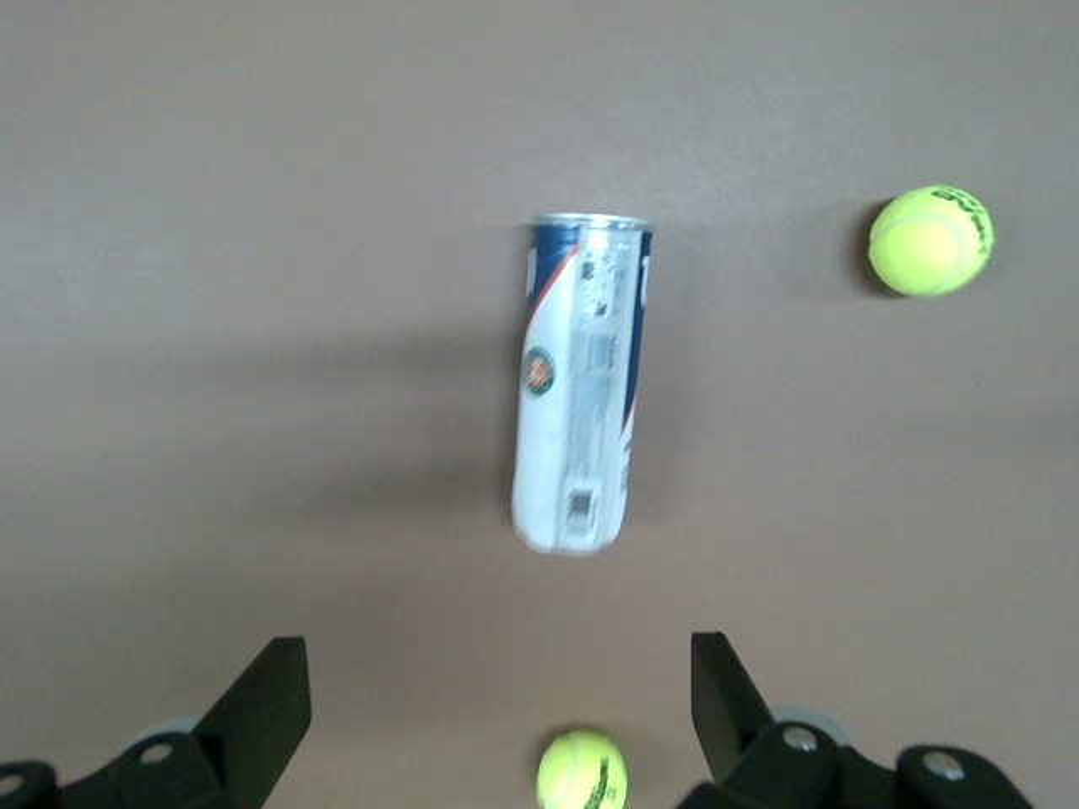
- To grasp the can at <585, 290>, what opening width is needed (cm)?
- 7.2 cm
